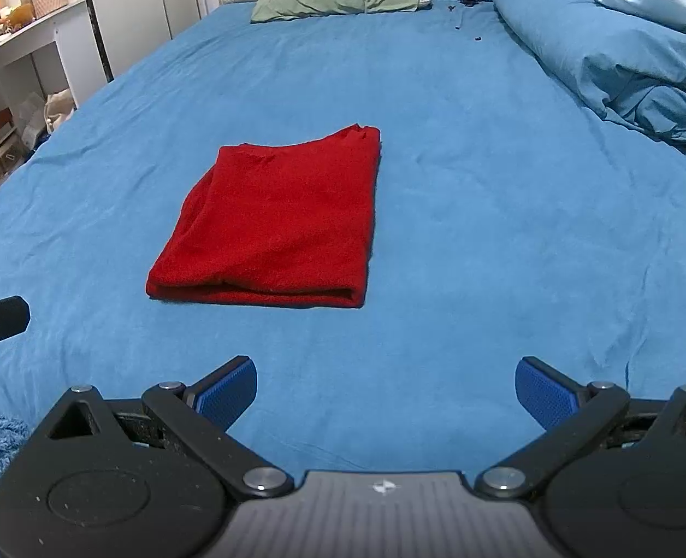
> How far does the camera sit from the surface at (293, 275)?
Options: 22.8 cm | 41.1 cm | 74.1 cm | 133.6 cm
41.1 cm
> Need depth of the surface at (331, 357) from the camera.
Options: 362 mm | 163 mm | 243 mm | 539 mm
362 mm
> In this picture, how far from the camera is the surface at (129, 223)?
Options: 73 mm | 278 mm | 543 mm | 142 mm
543 mm
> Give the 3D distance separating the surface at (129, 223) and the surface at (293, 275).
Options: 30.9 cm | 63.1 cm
30.9 cm
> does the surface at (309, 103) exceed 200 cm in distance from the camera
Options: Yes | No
No
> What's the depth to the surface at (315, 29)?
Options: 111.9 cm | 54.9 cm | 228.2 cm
111.9 cm
